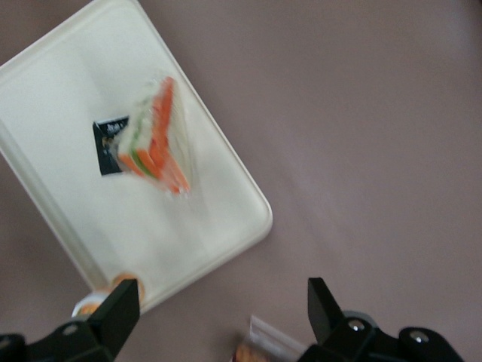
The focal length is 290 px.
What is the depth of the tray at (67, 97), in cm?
39.7
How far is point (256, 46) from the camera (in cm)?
38.6
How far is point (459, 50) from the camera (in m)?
0.38
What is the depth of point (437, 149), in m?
0.38
